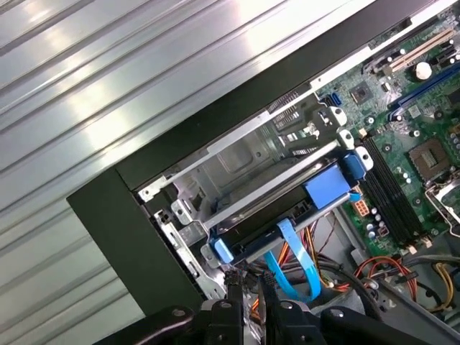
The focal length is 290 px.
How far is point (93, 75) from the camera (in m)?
0.336
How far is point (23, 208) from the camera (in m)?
0.339
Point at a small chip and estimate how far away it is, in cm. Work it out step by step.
Location: (361, 93)
Opposite edges: (352, 98), (369, 88)
Apparent size = sqrt((369 - 352)^2 + (98 - 88)^2) = 20 px
True size: about 2.3 cm
Depth = focal length * true size / apparent size = 290 * 2.3 / 20 = 33.4 cm
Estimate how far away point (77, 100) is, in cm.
33.6
